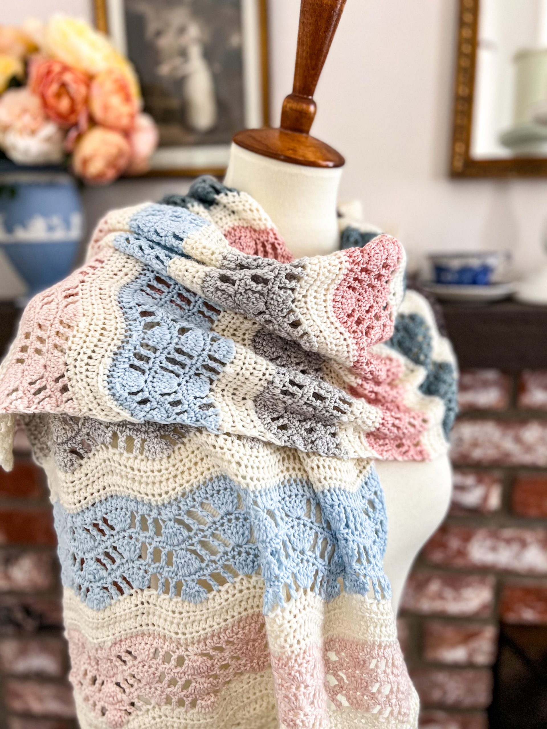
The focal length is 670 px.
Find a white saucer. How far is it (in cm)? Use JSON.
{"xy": [470, 292], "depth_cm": 102.4}
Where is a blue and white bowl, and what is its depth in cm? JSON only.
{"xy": [467, 267], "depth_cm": 103.0}
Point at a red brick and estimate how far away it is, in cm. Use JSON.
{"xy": [449, 595], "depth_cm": 121.5}
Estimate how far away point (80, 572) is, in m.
0.721
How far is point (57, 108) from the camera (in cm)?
95.0
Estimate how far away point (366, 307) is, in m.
0.695
